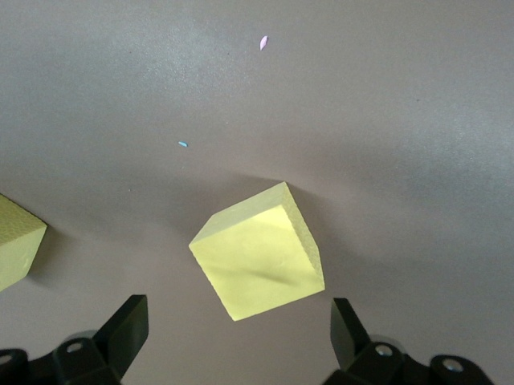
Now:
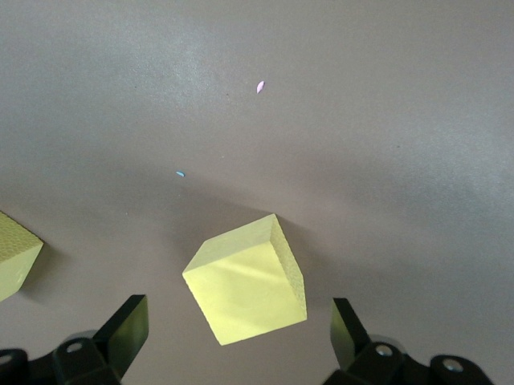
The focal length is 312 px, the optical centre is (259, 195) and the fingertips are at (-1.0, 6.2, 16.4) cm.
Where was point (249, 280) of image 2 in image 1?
[260, 250]
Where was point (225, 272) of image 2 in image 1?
[234, 242]
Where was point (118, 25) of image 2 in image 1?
out of view
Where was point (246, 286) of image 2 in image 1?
[258, 257]
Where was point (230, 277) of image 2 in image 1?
[241, 248]
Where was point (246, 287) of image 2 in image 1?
[257, 257]
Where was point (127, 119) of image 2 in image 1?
[123, 88]
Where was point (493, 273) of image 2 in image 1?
out of view
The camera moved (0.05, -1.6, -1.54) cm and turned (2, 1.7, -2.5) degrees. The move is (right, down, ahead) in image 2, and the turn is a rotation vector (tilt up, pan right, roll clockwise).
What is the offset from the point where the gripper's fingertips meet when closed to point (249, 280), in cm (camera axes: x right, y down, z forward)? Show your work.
In image 1: (260, 250)
Lens distortion: small
Corrected for the turn = (260, 250) rotated by (-2, -1.7, 2.5) degrees = (248, 261)
Parallax in y = 261 - 280 = -19 px
Pixels from centre = 261 - 195 = 66 px
Depth = (focal length * move down - pixels from centre * move ahead) / parallax = (312 * (-1.6) - 66 * (-1.54)) / (-19) = (-499.2 - (-101.64)) / (-19) = -397.56 / (-19) = 20.9 cm
Right of the camera = (x - centre x) * depth / focal length = (249 - 259) * 20.9 / 312 = -0.7 cm
Down from the camera = (y - centre y) * depth / focal length = (280 - 195) * 20.9 / 312 = 5.7 cm
Offset = (right, down, depth) - fingertips = (-0.7, 5.7, 20.9) - (-1.0, 6.2, 16.4) = (0.3, -0.5, 4.5) cm
Is that point where the fingertips would close? no
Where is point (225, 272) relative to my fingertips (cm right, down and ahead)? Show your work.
In image 1: (234, 242)
Lens distortion: small
Corrected for the turn = (234, 242) rotated by (-2, -1.7, 2.5) degrees = (222, 252)
Parallax in y = 252 - 272 = -20 px
Pixels from centre = 252 - 195 = 57 px
Depth = (focal length * move down - pixels from centre * move ahead) / parallax = (312 * (-1.6) - 57 * (-1.54)) / (-20) = (-499.2 - (-87.78)) / (-20) = -411.42 / (-20) = 20.6 cm
Right of the camera = (x - centre x) * depth / focal length = (225 - 259) * 20.6 / 312 = -2.2 cm
Down from the camera = (y - centre y) * depth / focal length = (272 - 195) * 20.6 / 312 = 5.1 cm
Offset = (right, down, depth) - fingertips = (-2.2, 5.1, 20.6) - (-1.0, 6.2, 16.4) = (-1.2, -1.1, 4.2) cm
Is that point where the fingertips would close? no
